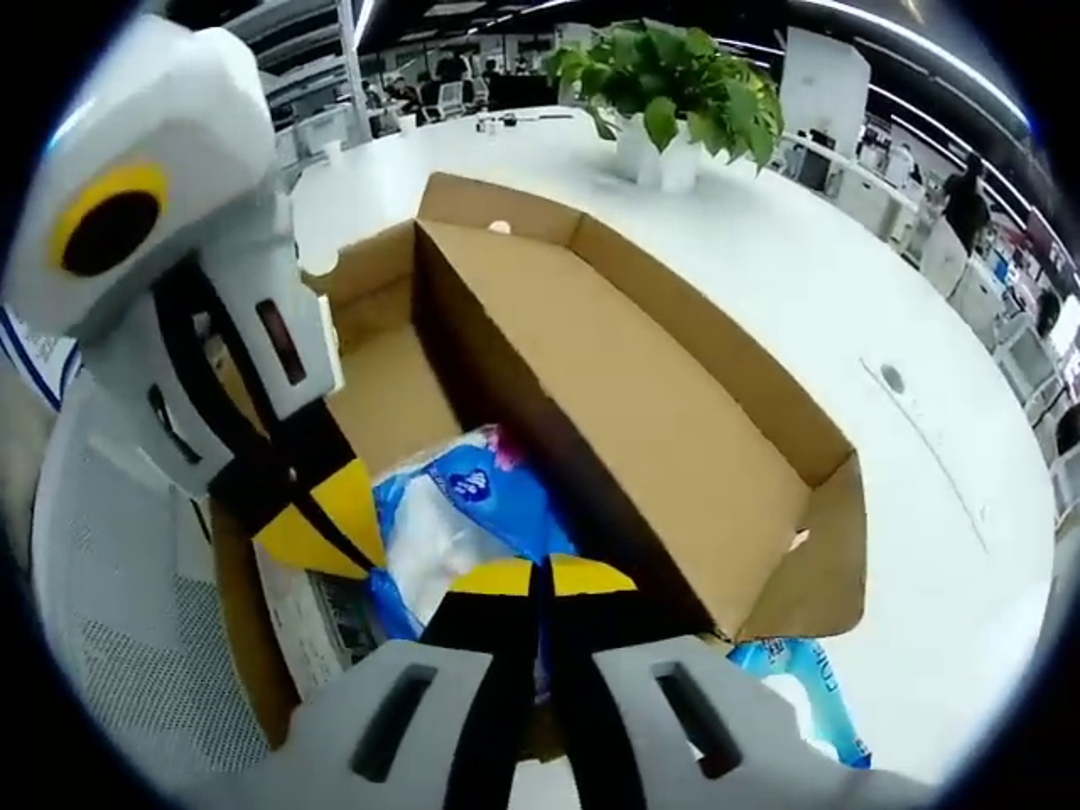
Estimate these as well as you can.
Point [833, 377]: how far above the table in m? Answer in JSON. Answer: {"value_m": 0.000}
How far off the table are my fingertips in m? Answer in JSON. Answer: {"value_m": 0.054}
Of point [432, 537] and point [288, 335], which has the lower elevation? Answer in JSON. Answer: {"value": "point [432, 537]"}
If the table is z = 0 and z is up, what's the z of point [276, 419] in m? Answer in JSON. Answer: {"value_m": 0.123}
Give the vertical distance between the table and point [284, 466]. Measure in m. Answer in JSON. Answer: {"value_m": 0.111}
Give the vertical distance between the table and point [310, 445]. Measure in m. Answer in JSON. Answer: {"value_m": 0.112}
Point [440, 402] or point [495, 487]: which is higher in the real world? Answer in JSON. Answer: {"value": "point [495, 487]"}
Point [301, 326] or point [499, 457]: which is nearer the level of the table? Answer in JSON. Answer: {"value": "point [499, 457]"}
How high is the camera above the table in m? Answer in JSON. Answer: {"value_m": 0.190}
